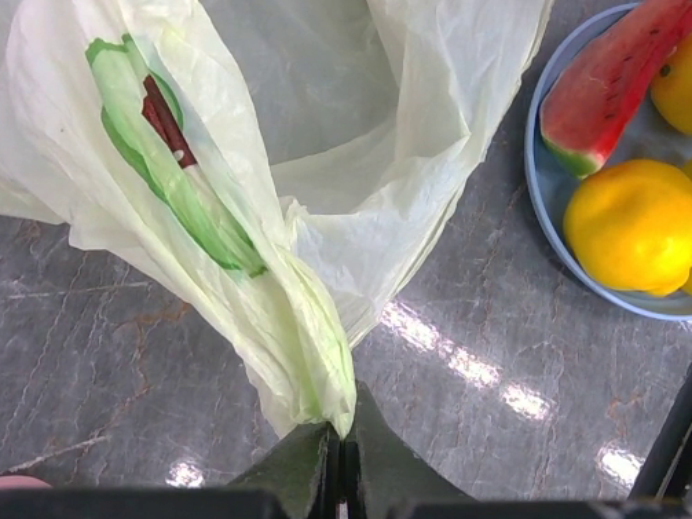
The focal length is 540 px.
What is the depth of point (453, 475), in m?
0.318
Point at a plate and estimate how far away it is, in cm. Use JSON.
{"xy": [650, 138], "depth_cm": 35.3}
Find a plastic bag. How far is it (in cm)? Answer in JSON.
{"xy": [334, 117], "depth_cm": 31.3}
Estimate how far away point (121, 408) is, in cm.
28.1
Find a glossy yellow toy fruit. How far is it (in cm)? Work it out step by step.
Position in the image: (634, 222)
Opposite edges: (626, 289), (643, 160)
Span in pixels = sqrt((643 - 626)**2 + (289 - 160)**2) = 130 px
True span ~ 7.1 cm
Distance = focal length * true span / span in pixels = 540 * 7.1 / 130 = 29.5 cm
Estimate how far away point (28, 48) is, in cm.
11.9
